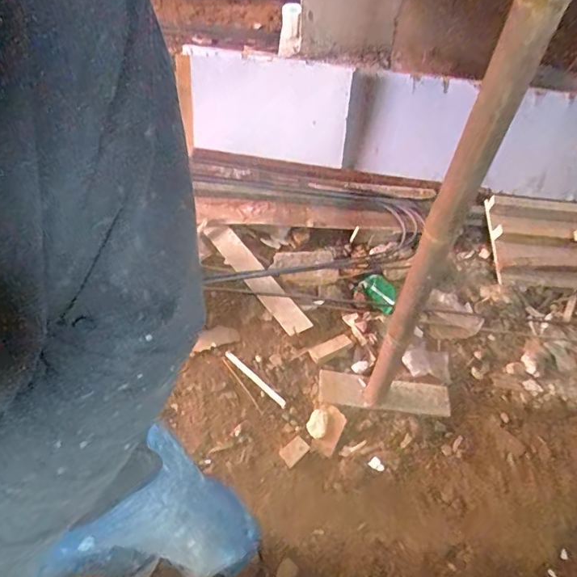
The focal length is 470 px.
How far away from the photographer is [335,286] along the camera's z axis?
5.513ft

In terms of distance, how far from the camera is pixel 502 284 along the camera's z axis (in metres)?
1.68

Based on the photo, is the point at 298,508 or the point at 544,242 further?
the point at 544,242

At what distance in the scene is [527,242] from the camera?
74.60 inches

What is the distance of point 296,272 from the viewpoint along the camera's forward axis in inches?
65.13

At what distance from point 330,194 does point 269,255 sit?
0.36 meters

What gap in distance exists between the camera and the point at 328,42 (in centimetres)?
167.5

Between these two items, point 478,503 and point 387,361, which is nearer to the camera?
point 478,503

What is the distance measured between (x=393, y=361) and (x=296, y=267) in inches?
18.41

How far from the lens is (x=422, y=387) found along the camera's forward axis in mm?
1440

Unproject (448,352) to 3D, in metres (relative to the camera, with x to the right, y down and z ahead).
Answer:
(0.522, 0.210, 1.543)

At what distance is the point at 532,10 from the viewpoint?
523 mm

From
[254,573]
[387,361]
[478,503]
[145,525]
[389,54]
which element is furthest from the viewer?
[389,54]

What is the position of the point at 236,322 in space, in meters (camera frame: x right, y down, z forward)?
(-0.170, 0.112, 1.543)

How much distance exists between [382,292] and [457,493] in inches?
26.34

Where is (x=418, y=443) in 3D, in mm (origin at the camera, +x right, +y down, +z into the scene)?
(367, 437, 1333)

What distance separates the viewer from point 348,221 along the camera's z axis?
1.84 meters

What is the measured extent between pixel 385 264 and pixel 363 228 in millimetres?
191

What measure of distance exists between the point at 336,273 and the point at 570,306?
2.619ft

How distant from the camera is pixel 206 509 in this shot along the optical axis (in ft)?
2.21

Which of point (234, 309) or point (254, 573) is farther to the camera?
point (234, 309)

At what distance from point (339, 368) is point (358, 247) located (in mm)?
534

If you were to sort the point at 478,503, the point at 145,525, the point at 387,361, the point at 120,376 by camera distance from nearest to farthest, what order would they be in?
the point at 120,376 → the point at 145,525 → the point at 478,503 → the point at 387,361
